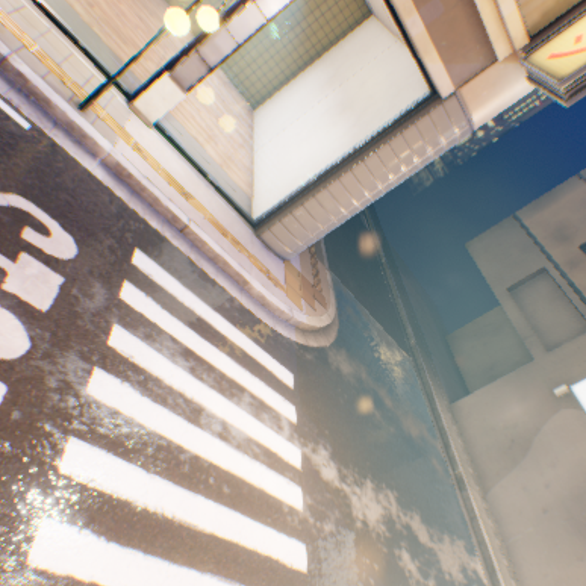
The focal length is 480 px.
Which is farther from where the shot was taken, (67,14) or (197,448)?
(67,14)

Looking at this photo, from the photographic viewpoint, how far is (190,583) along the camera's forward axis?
14.0 feet

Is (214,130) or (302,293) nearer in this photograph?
(302,293)

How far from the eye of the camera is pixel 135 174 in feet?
24.2

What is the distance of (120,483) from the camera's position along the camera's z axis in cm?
436

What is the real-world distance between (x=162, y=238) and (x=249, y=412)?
280cm

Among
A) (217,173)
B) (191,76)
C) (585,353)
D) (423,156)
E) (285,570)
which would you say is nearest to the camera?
(285,570)

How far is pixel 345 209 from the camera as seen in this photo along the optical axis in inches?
379

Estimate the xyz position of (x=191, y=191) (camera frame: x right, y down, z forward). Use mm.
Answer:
(-1605, -1633, 8595)

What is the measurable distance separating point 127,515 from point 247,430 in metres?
2.21

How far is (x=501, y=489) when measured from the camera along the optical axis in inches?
520

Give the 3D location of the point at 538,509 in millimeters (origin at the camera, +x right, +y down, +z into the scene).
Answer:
(6834, 6054, 12169)

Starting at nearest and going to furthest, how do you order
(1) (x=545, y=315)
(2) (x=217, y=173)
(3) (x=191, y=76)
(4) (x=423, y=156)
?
(3) (x=191, y=76), (4) (x=423, y=156), (2) (x=217, y=173), (1) (x=545, y=315)

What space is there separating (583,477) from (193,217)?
12.0m

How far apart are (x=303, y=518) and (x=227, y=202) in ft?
19.6

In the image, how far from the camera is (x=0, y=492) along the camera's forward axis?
359cm

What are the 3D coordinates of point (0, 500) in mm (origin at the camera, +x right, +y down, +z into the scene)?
(-1975, 1449, 3564)

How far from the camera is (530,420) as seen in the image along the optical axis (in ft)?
45.9

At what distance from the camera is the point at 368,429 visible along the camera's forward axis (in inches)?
377

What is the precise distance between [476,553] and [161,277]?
9668 mm

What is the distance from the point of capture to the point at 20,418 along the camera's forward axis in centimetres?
405

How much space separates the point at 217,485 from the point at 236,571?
0.90 m

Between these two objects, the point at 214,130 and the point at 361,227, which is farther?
the point at 361,227
